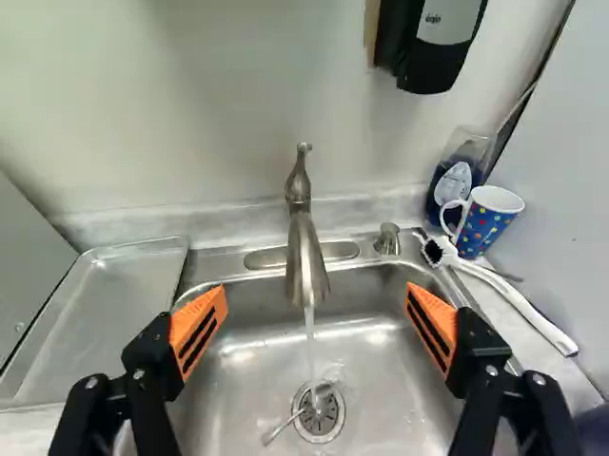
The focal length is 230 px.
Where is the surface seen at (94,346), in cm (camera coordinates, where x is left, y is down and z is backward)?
(36.7, 18.1, -36.9)

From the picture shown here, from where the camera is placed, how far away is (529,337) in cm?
37.1

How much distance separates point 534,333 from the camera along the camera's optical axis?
37.5 centimetres

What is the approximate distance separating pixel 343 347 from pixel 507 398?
50.2 cm

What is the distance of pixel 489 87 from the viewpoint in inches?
16.39

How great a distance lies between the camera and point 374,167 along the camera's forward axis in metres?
0.51

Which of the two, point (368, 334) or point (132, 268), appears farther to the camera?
point (368, 334)

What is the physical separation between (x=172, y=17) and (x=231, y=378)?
0.66m

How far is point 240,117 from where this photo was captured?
1.307ft

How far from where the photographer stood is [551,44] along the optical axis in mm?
358

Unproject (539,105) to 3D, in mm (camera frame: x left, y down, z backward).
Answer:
(-380, -225, -369)

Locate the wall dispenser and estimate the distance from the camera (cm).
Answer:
(422, 68), 30.5 cm

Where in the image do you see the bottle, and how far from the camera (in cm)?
[473,150], 42.1 cm

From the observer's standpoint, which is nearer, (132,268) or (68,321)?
(68,321)

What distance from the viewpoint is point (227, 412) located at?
47.2 cm

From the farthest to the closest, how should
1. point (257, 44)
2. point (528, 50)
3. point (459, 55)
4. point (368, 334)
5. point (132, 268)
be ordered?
point (368, 334) → point (132, 268) → point (528, 50) → point (257, 44) → point (459, 55)

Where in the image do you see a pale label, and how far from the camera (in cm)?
(455, 180), 46.1 cm

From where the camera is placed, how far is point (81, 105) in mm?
346

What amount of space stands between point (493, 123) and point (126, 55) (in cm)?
65.8

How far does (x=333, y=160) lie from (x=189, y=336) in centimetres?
43.1
